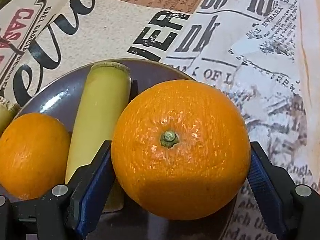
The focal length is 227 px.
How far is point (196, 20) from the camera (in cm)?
23.6
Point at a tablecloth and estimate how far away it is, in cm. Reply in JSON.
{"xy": [259, 20], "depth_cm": 21.7}
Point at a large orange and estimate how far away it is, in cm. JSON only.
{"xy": [181, 149], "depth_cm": 8.9}
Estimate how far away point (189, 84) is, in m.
0.11
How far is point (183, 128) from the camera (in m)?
0.09
